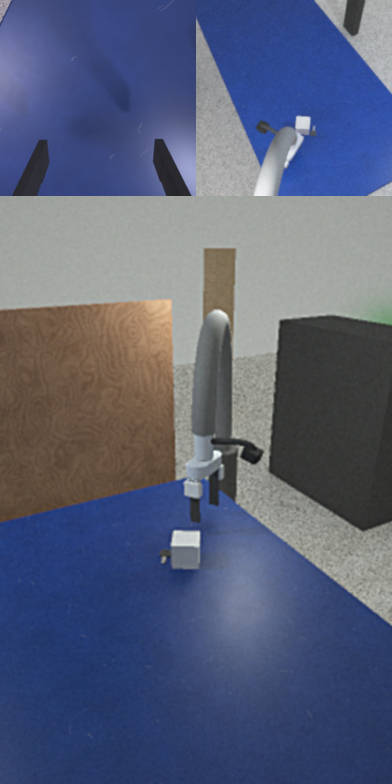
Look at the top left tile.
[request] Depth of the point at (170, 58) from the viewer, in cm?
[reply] 17.8
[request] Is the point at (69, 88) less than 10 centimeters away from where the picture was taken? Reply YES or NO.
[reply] NO
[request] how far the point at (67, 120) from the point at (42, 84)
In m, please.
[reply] 0.040
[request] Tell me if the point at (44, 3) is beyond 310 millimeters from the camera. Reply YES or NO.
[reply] NO
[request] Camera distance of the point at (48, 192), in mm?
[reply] 223
